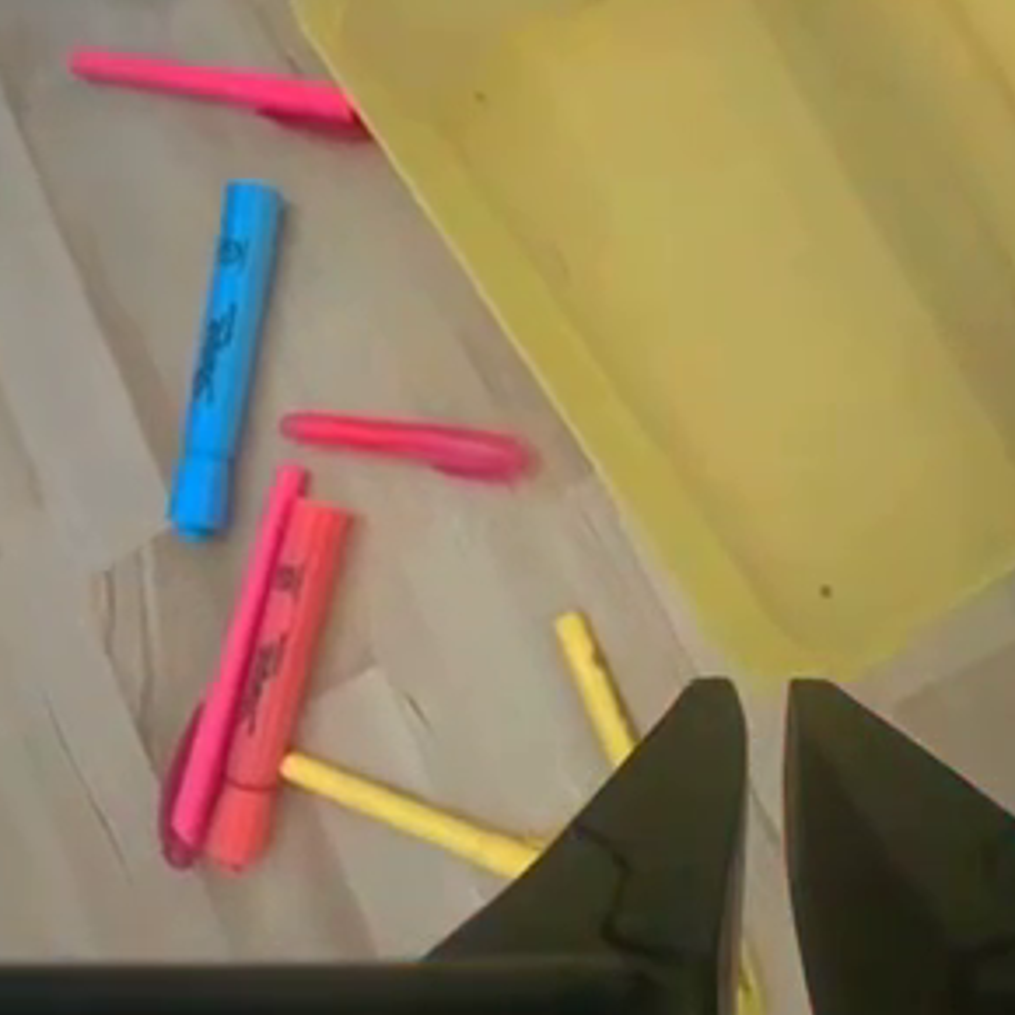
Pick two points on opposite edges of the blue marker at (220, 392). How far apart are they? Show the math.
Real size ≈ 12.0 cm
Edges: (195, 538), (258, 183)
Size in pixels = √((258 − 195)² + (538 − 183)²) = 361 px
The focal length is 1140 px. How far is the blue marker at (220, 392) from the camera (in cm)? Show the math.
Depth = focal length × real size / size in pixels = 1140 × 12.0 / 361 = 37.9 cm
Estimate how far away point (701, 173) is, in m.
0.355
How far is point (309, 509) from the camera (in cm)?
36.5
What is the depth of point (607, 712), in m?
0.342
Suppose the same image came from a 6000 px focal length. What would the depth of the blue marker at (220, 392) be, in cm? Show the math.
Depth = focal length × real size / size in pixels = 6000 × 12.0 / 361 = 199.4 cm
